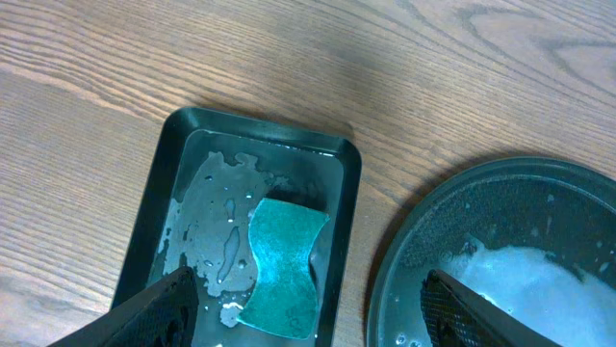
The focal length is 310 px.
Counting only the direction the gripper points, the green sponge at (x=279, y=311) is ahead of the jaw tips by 12.0 cm.
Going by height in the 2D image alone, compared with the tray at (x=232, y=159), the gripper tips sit lower.
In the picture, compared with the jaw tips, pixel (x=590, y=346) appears lower.
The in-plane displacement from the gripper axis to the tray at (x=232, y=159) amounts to 8.0 cm to the left and 5.7 cm down.
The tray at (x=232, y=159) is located 24.6 cm from the end effector's fingertips.
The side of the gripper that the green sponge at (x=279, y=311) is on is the left.
